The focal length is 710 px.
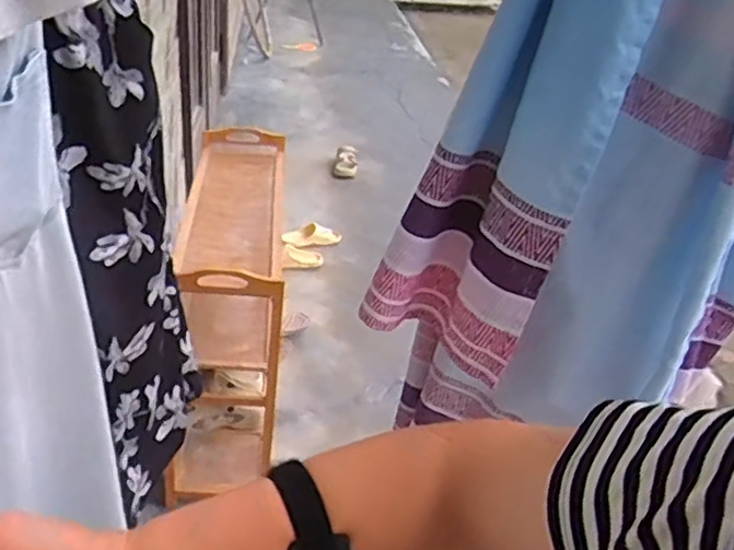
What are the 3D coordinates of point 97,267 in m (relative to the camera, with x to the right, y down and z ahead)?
(-0.331, -0.009, 0.856)

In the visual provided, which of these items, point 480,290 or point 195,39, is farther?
point 195,39

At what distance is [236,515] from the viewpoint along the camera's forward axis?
40.8cm

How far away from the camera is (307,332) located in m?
2.26

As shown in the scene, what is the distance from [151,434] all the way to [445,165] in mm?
743

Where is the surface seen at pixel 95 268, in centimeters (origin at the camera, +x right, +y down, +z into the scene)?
(-33.2, -0.8, 85.3)

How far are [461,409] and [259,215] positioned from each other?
3.319 feet

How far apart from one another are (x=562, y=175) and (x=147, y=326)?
63.5 centimetres

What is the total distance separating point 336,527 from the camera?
0.41m

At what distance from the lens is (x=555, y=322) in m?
0.62

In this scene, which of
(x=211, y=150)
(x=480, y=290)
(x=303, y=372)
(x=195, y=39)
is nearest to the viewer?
(x=480, y=290)

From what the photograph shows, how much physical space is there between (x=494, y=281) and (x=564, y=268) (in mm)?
61

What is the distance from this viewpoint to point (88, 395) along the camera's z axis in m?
0.66

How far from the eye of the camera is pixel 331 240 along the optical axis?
2.65m

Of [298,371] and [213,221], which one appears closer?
[213,221]

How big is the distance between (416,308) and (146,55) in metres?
0.43

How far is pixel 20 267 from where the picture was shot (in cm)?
52.4

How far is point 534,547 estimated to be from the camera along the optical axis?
0.37m

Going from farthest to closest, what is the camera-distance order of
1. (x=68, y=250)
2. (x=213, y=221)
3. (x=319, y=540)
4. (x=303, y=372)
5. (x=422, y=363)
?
(x=303, y=372)
(x=213, y=221)
(x=422, y=363)
(x=68, y=250)
(x=319, y=540)

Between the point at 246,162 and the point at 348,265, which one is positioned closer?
the point at 246,162

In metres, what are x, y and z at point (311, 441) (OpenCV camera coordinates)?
(-0.147, 0.434, 1.864)

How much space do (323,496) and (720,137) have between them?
0.38 m

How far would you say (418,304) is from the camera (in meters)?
0.72
